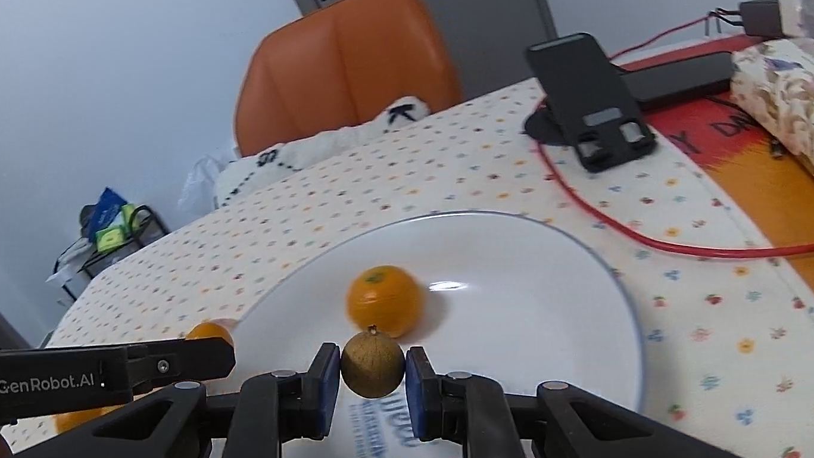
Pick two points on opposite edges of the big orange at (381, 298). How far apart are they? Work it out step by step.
Actual span ≈ 3.9 cm
Edges: (348, 290), (422, 309)
Apparent span = sqrt((422 - 348)^2 + (309 - 290)^2) = 76 px
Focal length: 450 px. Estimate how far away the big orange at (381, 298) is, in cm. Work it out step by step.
Depth = focal length * actual span / apparent span = 450 * 3.9 / 76 = 23.1 cm
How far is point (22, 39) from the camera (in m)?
1.345
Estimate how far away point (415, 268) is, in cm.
24.5
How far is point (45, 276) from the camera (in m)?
2.040
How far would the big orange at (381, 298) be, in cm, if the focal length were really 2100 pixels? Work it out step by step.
Depth = focal length * actual span / apparent span = 2100 * 3.9 / 76 = 107.8 cm
